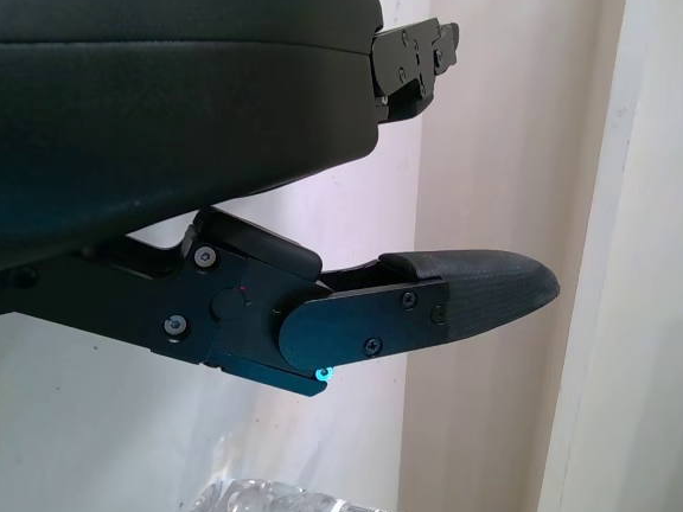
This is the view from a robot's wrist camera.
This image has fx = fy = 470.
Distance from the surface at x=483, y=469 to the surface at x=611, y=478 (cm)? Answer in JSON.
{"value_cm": 16}
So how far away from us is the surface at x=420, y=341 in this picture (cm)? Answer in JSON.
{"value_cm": 11}
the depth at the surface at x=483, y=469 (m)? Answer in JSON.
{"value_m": 0.67}
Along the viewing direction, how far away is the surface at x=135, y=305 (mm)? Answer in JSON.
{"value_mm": 92}
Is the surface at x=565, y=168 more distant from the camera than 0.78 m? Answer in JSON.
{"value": false}
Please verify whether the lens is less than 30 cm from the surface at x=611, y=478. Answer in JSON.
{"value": false}
